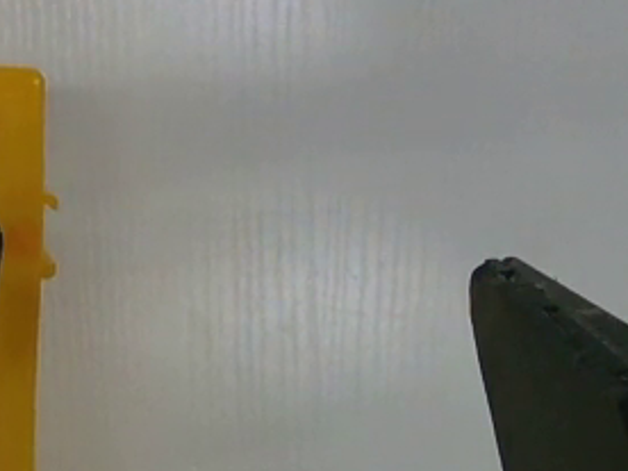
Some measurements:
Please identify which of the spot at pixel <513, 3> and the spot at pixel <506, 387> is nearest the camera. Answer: The spot at pixel <506, 387>.
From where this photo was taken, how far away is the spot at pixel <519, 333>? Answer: 12.5 cm.
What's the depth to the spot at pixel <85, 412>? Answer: 27.0 cm.
